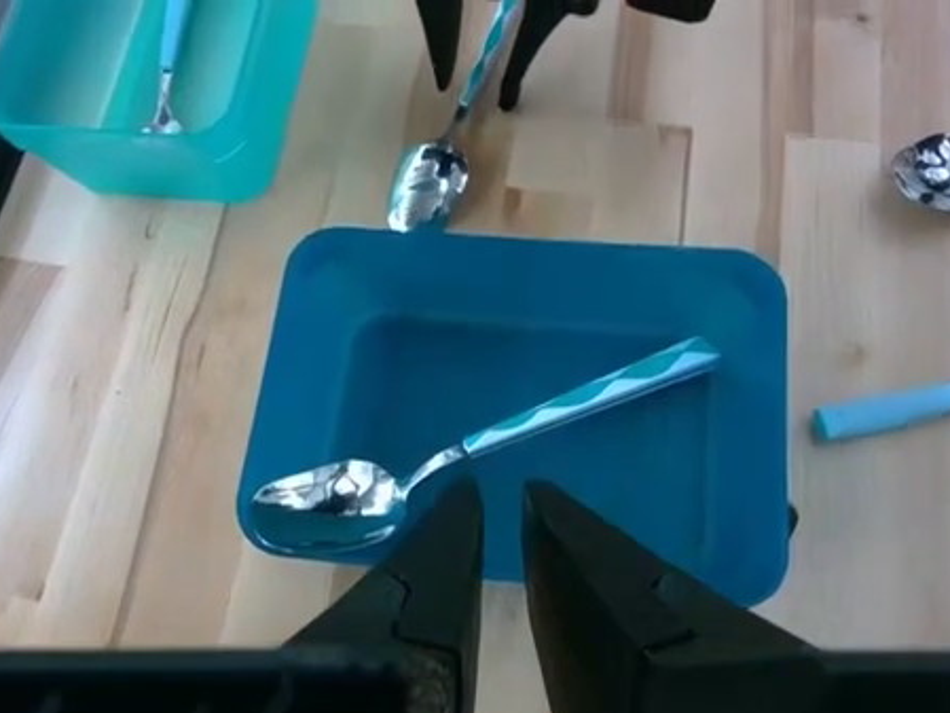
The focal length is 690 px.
The distance from the camera to the blue-handled spoon at x=487, y=439 is 0.265 m.
